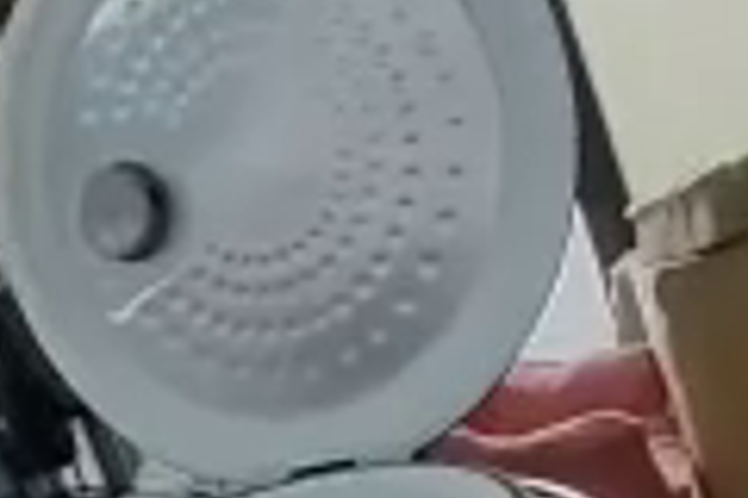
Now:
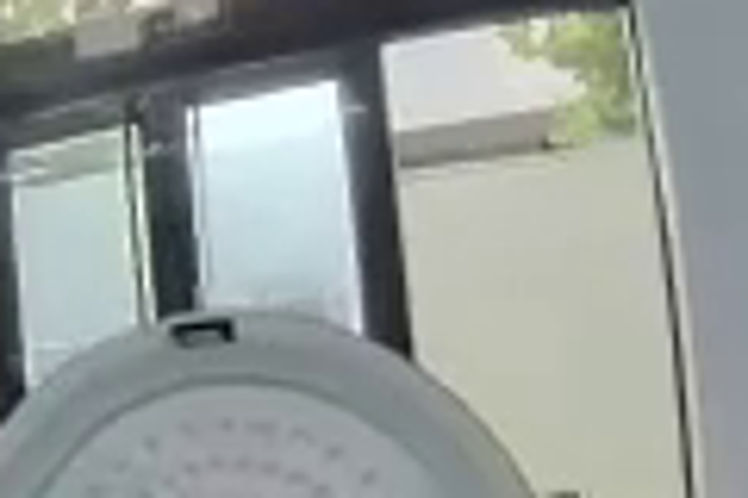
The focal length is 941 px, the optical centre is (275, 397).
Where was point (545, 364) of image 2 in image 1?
[732, 54]
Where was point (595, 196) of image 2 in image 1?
out of view
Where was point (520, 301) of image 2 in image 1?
out of view
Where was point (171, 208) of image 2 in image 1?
out of view
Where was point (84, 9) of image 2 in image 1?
out of view
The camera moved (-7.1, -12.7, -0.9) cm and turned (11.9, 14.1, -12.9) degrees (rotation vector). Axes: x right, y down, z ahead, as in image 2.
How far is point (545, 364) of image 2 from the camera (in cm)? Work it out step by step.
Match in image 1: (732, 54)
Lens distortion: too large to triangulate
Depth by eye: about 301.4 cm
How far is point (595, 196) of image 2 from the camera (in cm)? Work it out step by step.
Match in image 1: out of view, so can't triangulate
Depth by eye: about 295.7 cm
